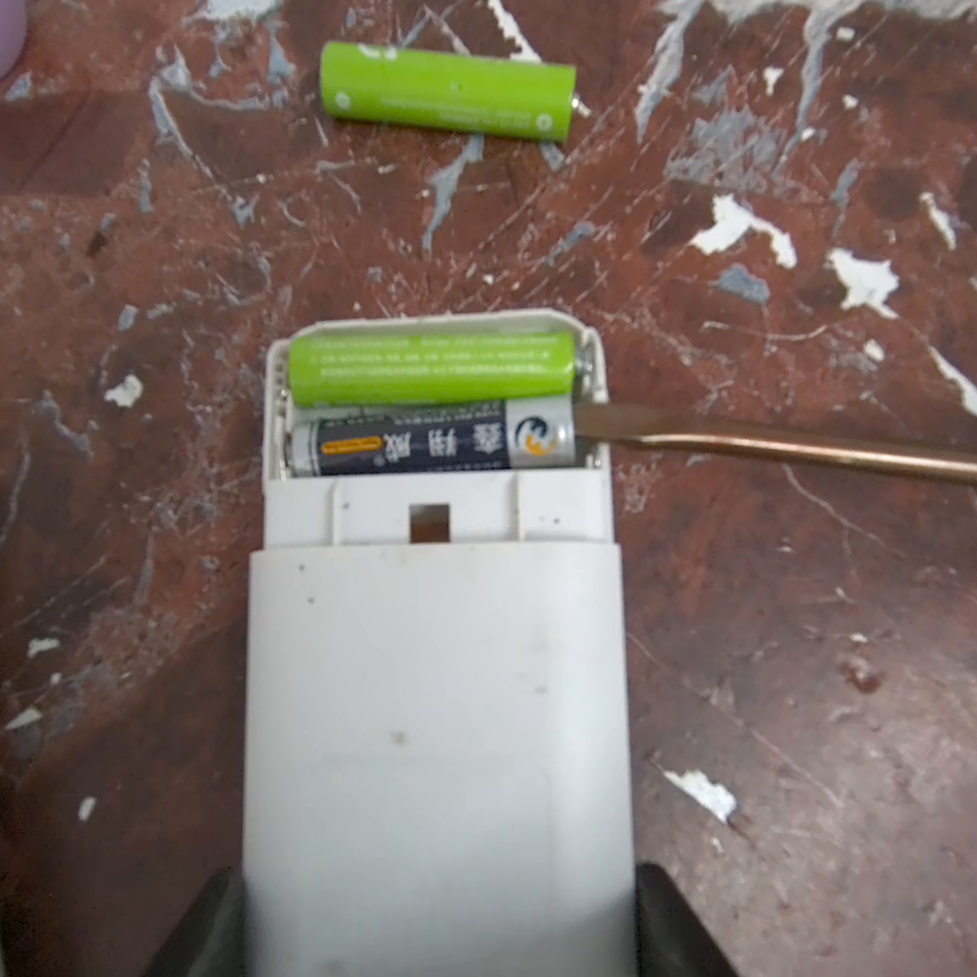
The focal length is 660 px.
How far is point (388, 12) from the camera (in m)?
0.123
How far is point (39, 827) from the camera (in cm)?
10.6
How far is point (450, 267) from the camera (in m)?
0.115
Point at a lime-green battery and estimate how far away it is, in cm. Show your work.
Pixel: (383, 84)
Edges: (321, 77), (570, 105)
Apparent span = sqrt((570 - 321)^2 + (105 - 77)^2) = 251 px
Physical span ≈ 4.2 cm
Distance = focal length * physical span / apparent span = 660 * 4.2 / 251 = 11.0 cm
